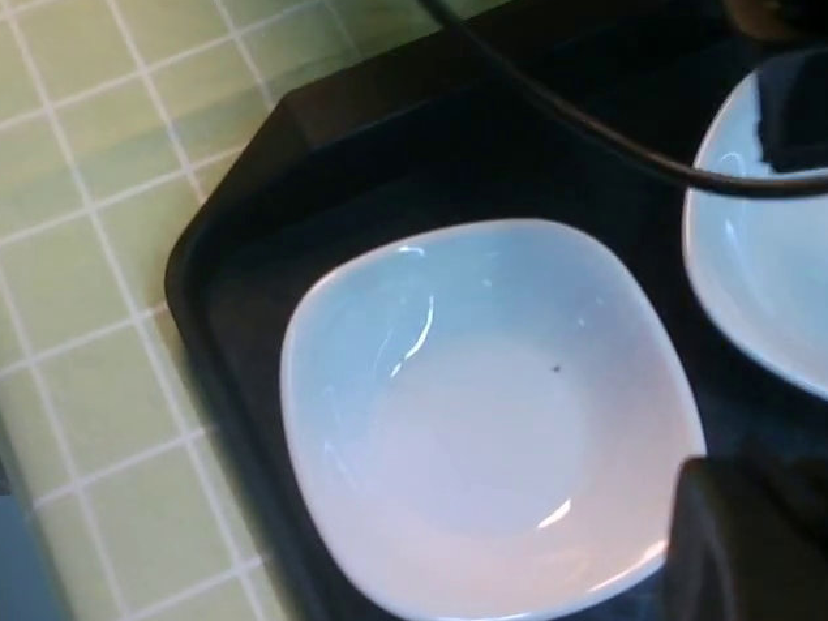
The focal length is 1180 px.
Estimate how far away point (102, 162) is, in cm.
41.8
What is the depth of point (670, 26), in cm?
40.8
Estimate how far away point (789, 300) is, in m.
0.366
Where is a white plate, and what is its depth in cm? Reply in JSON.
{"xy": [492, 414], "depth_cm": 36.8}
